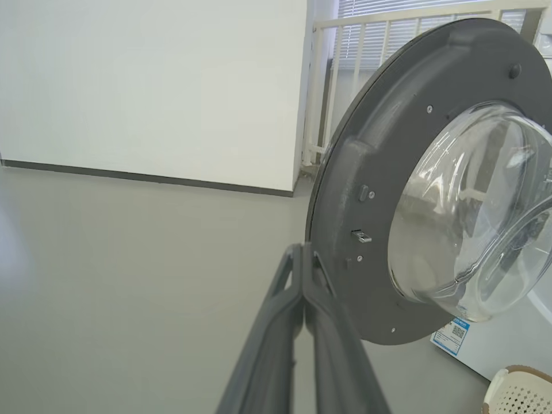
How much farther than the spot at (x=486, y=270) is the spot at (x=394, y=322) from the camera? Roughly 8 cm
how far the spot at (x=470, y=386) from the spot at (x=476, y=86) Roughly 67 cm
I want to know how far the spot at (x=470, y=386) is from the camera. Roughly 58 cm
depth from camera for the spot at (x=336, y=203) Roughly 25 cm
